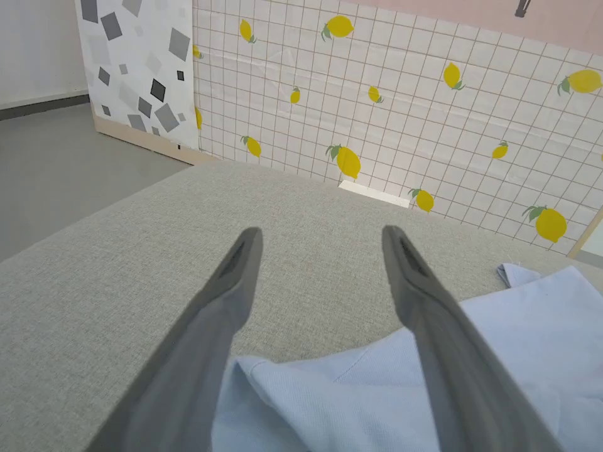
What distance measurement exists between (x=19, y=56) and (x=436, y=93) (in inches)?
67.85

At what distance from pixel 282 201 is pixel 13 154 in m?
1.315

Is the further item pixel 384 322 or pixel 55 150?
pixel 55 150

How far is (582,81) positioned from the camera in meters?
0.640

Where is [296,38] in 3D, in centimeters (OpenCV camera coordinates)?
(-1.2, -52.4, 83.1)

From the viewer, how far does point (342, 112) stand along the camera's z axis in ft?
2.894

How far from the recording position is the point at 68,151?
120.3 cm

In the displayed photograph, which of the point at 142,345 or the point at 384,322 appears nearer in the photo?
the point at 142,345

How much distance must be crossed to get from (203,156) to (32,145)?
714 millimetres

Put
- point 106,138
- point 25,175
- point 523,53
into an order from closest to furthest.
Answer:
1. point 523,53
2. point 25,175
3. point 106,138

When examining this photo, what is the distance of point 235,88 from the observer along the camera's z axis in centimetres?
97.3

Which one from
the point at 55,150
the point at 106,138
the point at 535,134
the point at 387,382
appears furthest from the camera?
the point at 106,138

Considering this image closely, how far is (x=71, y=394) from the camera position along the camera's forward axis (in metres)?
0.183

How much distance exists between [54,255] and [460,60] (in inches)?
34.01

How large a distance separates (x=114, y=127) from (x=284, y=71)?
820mm

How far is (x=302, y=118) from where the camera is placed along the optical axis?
93.8 centimetres

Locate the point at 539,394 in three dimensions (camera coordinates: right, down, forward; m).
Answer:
(0.163, 0.116, 0.202)

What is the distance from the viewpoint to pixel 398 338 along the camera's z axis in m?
0.228

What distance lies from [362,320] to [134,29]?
122.1cm

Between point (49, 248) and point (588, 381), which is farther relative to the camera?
point (49, 248)

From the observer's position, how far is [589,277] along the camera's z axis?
34.6 centimetres

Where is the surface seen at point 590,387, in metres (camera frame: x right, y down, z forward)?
(0.210, 0.118, 0.210)

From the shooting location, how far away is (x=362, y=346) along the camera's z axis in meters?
0.227
